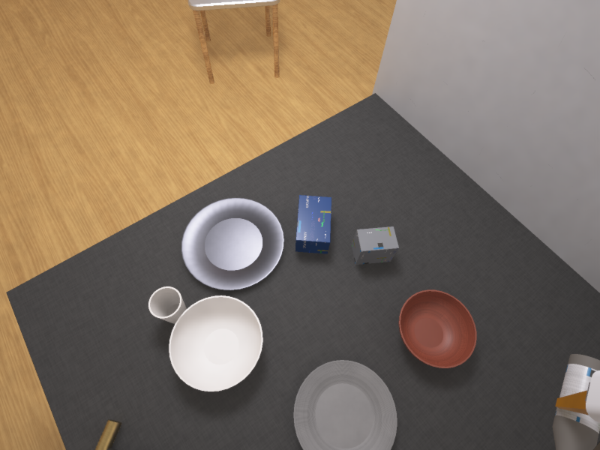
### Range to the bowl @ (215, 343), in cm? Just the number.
79.5

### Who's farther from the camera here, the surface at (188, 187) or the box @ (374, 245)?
surface at (188, 187)

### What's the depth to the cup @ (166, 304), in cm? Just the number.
81.3

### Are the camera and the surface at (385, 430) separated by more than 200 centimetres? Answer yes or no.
No.

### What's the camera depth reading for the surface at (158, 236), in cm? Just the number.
91.5

